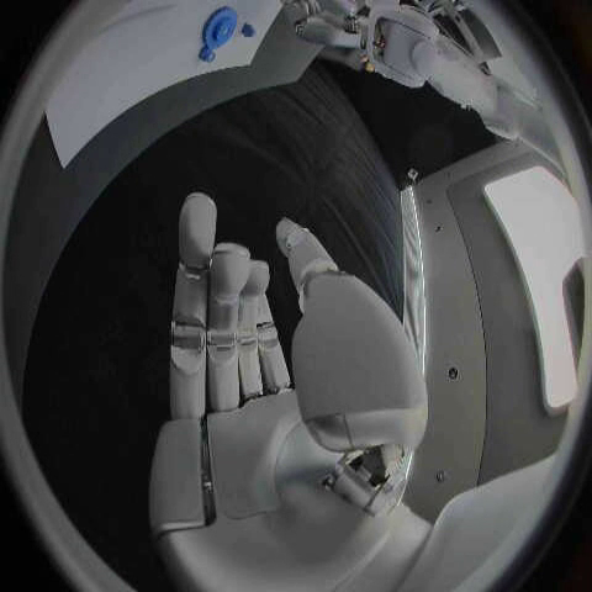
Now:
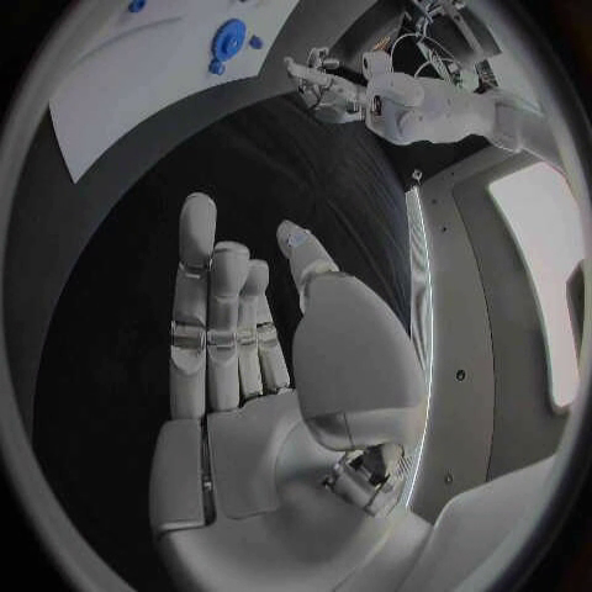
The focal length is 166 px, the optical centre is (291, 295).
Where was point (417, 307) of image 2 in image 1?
[410, 304]
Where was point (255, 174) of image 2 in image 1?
[248, 166]
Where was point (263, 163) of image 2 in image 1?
[256, 156]
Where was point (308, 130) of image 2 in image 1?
[303, 125]
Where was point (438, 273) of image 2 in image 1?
[432, 271]
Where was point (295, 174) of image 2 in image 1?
[288, 168]
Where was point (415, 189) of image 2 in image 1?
[410, 188]
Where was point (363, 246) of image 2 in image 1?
[356, 242]
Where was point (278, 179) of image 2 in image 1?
[271, 172]
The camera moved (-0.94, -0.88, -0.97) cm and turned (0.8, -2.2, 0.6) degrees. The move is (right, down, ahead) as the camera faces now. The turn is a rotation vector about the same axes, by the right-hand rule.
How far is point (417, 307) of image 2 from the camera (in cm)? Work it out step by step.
In image 1: (410, 304)
Lens distortion: too large to triangulate
Depth ≈ 118.0 cm
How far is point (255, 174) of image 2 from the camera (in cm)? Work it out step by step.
In image 1: (248, 166)
Lens distortion: too large to triangulate
Depth ≈ 61.1 cm
